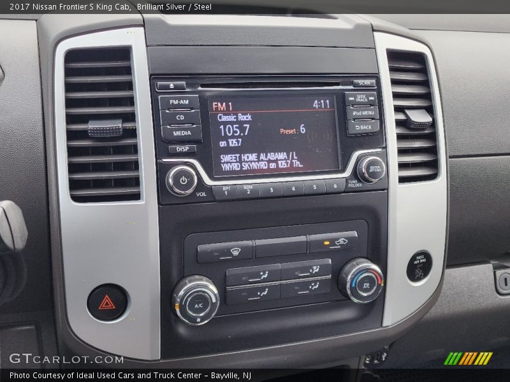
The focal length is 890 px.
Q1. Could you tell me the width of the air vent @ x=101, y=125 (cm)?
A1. Approx. 5.3 centimetres.

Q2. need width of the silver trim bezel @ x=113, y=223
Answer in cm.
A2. Approx. 7.3 centimetres.

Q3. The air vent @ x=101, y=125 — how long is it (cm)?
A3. Approx. 11.8 centimetres.

